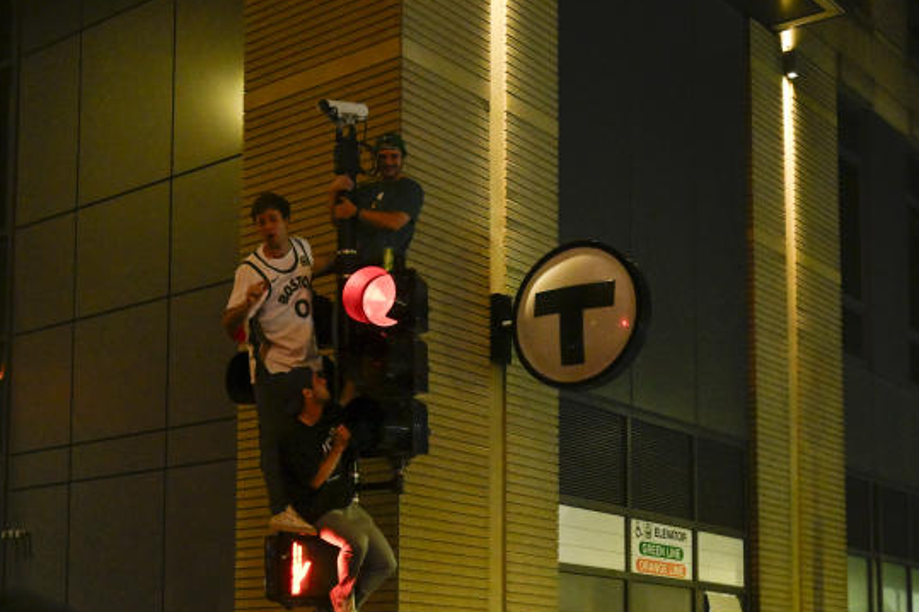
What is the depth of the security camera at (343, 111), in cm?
925.0
